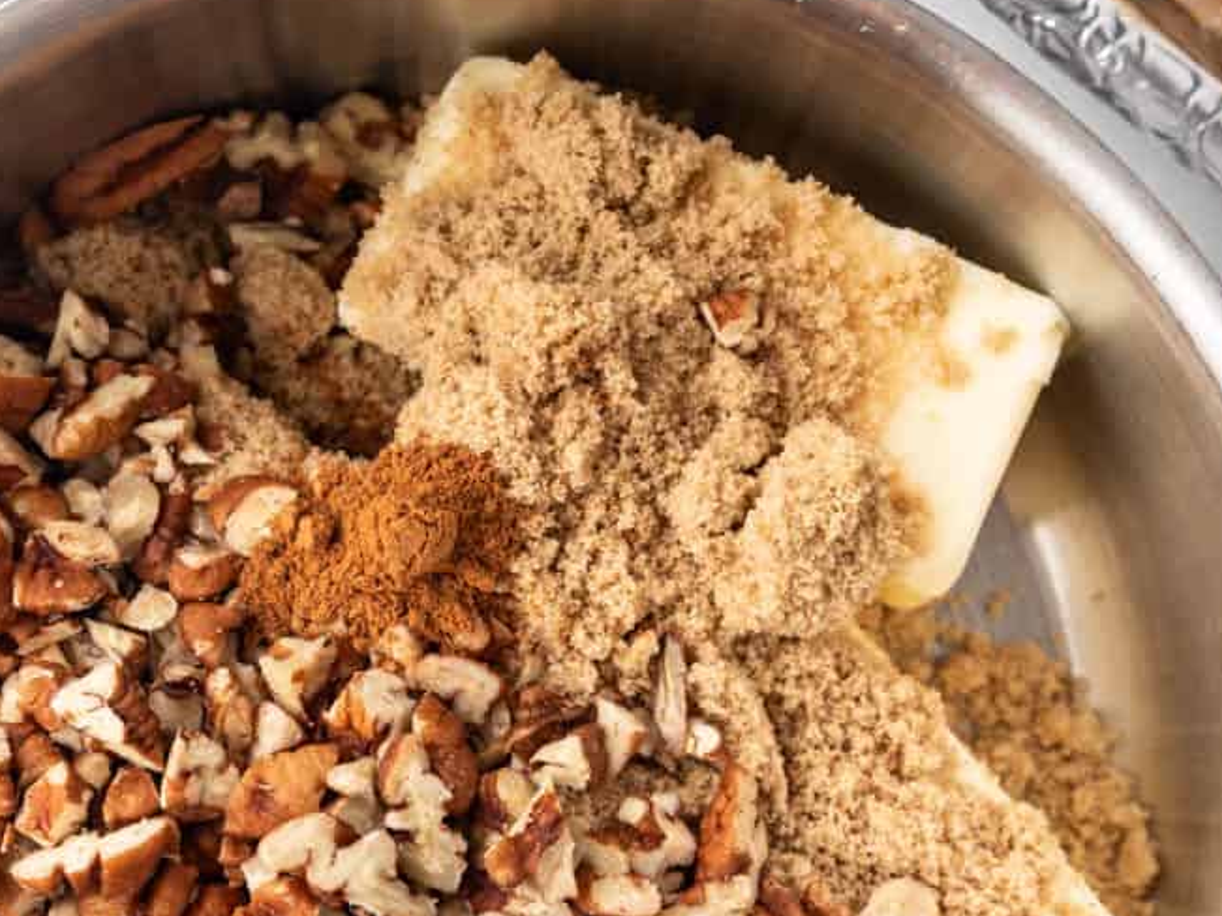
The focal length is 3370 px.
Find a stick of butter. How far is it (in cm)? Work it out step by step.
Location: (920, 361)
Edge pixels: (419, 132), (1027, 421)
Size in the image = √((1027 - 419)² + (421 - 132)²) = 673 px
Real size ≈ 8.8 cm
Depth = focal length · real size / size in the image = 3370 · 8.8 / 673 = 44.1 cm
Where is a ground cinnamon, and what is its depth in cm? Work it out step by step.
Location: (389, 550)
Edge pixels: (237, 594), (515, 517)
Size in the image = √((515 - 237)² + (594 - 517)²) = 288 px
Real size ≈ 3.5 cm
Depth = focal length · real size / size in the image = 3370 · 3.5 / 288 = 41.0 cm
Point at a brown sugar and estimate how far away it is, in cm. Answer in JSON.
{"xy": [764, 577], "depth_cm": 42.4}
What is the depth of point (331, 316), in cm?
45.0
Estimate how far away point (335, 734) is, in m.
0.415
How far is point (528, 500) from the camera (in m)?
0.421
